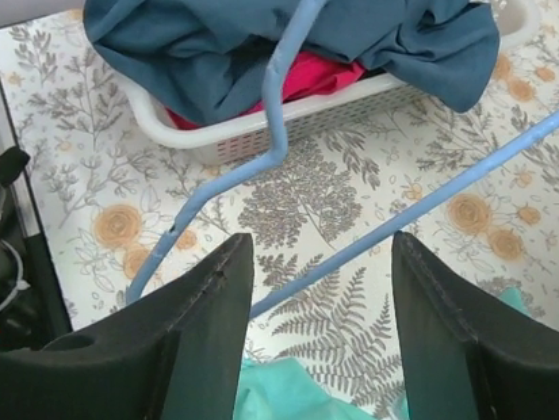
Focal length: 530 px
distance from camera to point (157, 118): 38 cm
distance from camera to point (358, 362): 41 cm
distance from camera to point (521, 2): 43 cm
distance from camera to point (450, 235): 45 cm
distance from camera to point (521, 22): 43 cm
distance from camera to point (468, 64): 38 cm
